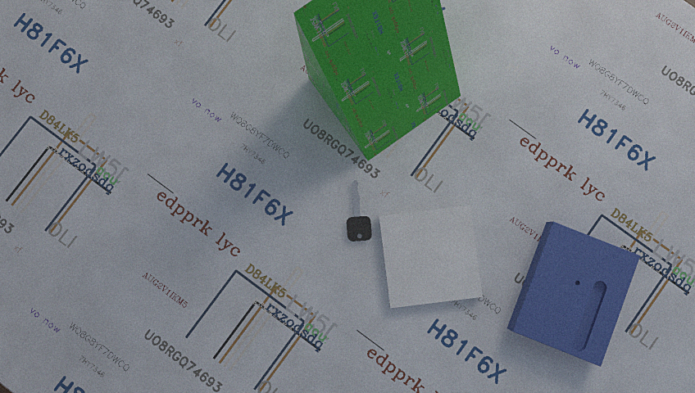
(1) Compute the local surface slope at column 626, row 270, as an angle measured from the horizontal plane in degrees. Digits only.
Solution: 0
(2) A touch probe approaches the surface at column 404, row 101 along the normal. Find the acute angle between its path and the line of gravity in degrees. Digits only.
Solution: 58
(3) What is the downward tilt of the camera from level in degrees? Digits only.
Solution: 86
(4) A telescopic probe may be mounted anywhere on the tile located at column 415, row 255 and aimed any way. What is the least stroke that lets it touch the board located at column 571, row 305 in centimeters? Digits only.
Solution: 3.1
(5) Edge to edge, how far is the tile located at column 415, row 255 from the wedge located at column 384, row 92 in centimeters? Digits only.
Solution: 4.9
